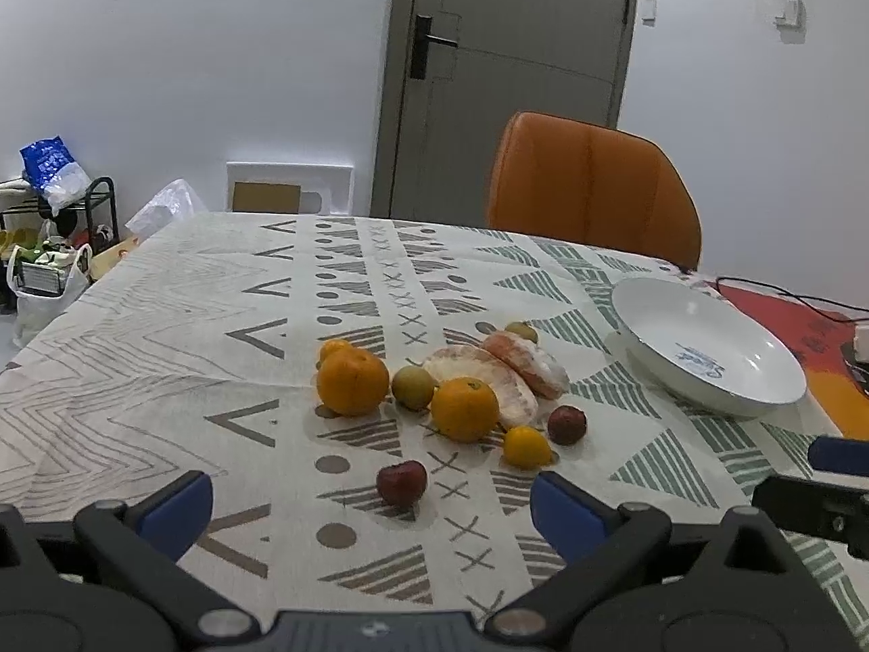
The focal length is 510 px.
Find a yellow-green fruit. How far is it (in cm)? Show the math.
Pixel: (413, 388)
Opposite edges: (403, 405), (422, 368)
Size in the image = √((422 − 403)² + (405 − 368)²) = 42 px
Actual size ≈ 2.5 cm
Distance = focal length × actual size / size in the image = 510 × 2.5 / 42 = 30.4 cm
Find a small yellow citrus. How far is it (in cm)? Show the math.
Pixel: (526, 449)
Opposite edges: (528, 427), (528, 469)
Size in the image = 469 − 427 = 42 px
Actual size ≈ 2.3 cm
Distance = focal length × actual size / size in the image = 510 × 2.3 / 42 = 27.9 cm
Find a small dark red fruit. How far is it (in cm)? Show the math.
Pixel: (402, 483)
Opposite edges: (378, 492), (426, 478)
Size in the image = √((426 − 378)² + (492 − 478)²) = 50 px
Actual size ≈ 2.3 cm
Distance = focal length × actual size / size in the image = 510 × 2.3 / 50 = 23.5 cm
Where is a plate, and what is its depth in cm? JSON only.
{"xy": [707, 352], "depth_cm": 39.6}
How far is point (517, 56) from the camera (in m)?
1.445
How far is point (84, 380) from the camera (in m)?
0.287
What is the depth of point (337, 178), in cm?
165.1
